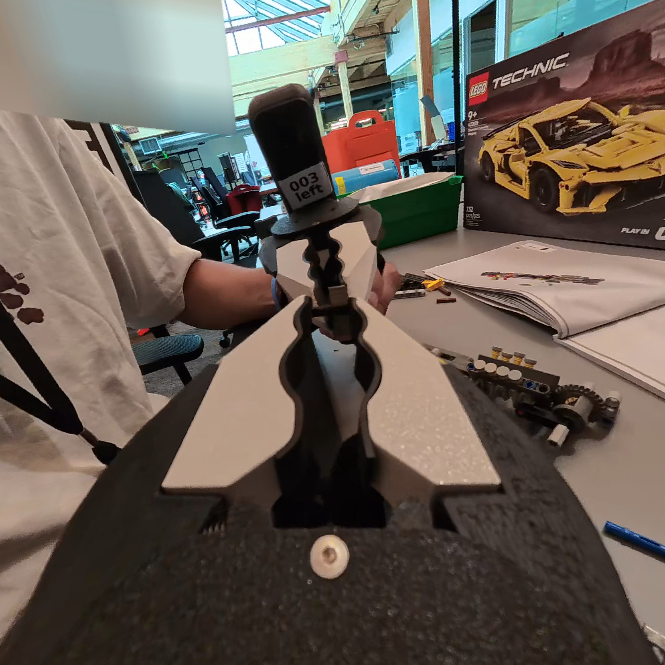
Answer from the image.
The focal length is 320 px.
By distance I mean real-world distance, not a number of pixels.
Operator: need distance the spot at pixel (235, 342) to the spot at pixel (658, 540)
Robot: Looks like 388 mm.
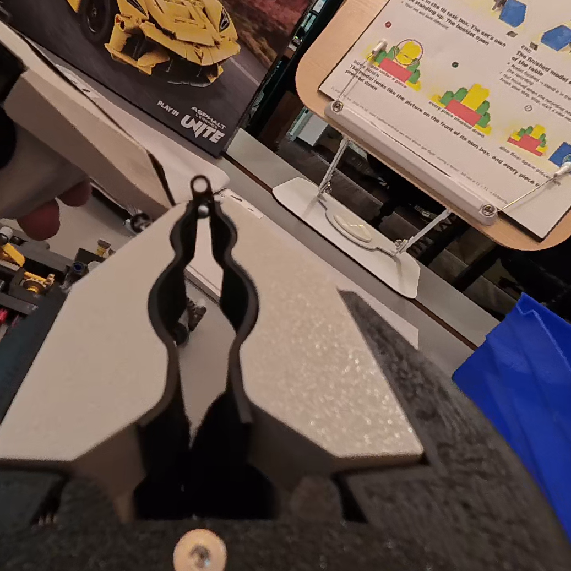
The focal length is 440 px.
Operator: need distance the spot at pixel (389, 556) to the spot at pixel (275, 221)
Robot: Looks like 478 mm.
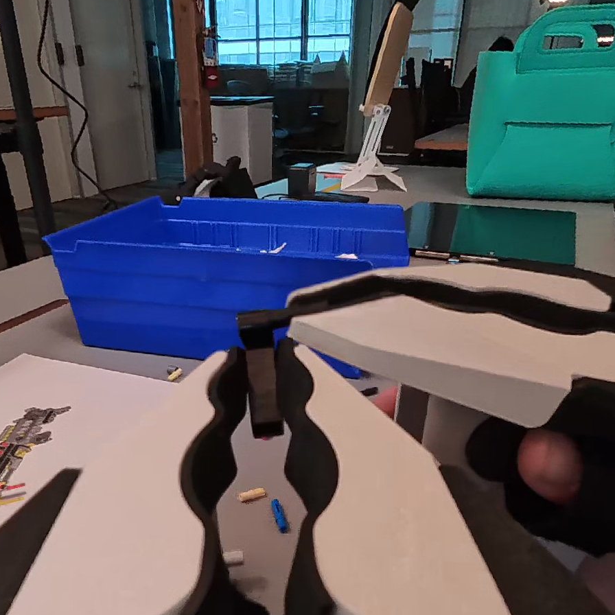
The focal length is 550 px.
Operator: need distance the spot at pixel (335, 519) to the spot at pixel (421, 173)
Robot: Looks like 1647 mm.
